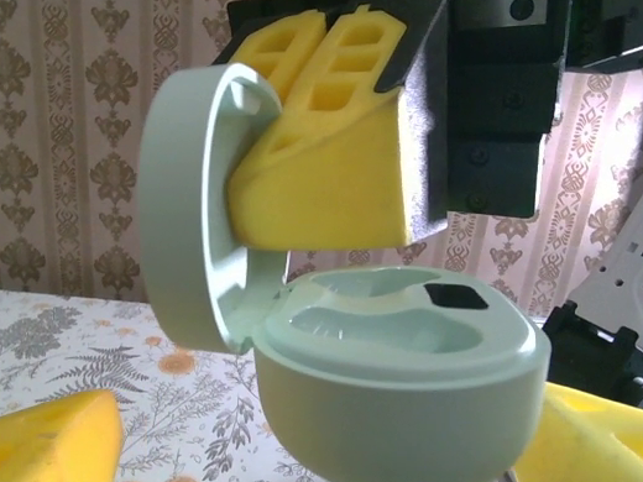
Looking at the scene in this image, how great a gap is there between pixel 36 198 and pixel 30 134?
0.297 feet

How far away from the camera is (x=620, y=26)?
21.1cm

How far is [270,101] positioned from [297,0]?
0.232 ft

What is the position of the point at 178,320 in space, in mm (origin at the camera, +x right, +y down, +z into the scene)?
(-17, 10, 57)

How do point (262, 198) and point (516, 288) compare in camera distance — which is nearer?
point (262, 198)

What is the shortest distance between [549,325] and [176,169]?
0.407 m

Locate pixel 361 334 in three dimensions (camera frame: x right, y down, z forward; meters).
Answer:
(0.006, 0.013, 0.070)

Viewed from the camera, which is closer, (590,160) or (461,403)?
(461,403)

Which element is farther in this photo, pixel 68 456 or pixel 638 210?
pixel 638 210

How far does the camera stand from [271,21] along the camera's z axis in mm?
133

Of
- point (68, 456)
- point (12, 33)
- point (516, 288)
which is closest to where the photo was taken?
point (68, 456)

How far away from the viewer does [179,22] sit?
0.596 metres

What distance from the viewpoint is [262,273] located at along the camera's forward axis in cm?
9.4

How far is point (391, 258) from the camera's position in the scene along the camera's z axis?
2.296ft

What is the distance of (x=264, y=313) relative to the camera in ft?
0.256

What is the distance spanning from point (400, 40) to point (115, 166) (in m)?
0.629

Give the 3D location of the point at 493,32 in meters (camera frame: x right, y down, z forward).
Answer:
(0.047, -0.057, 0.132)

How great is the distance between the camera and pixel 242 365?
0.544m

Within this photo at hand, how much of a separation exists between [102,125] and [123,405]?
1.233ft

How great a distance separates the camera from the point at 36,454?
0.071 metres

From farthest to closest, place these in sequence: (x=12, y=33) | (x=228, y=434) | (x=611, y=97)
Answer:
1. (x=611, y=97)
2. (x=12, y=33)
3. (x=228, y=434)

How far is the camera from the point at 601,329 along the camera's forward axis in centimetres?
37.6
